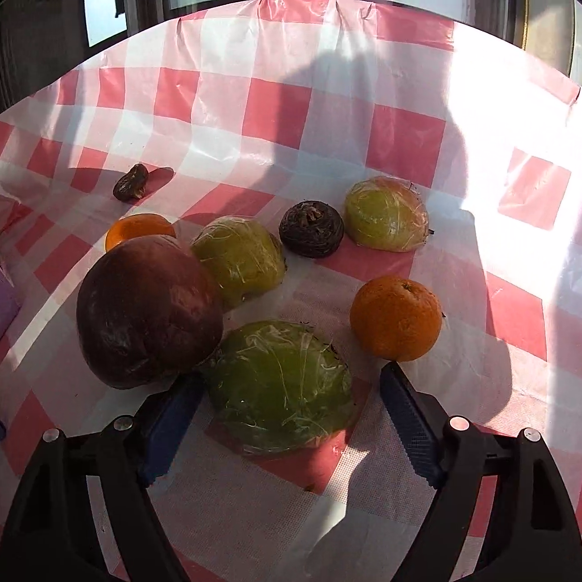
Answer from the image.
Which edge of the image, left or right, should be trimmed inward to remove the dark round fruit located at (312,228) while keeping the large dark purple fruit located at (147,314)?
A. right B. left
A
Which side of the large dark purple fruit located at (147,314), left or right in the camera view, faces away from the dark round fruit located at (312,228)?
A. right B. left
B
In a nearest-first ordering of the large dark purple fruit located at (147,314) and the dark round fruit located at (312,228) by distance from the camera, would placing the dark round fruit located at (312,228) second be correct or wrong?
A. correct B. wrong
A
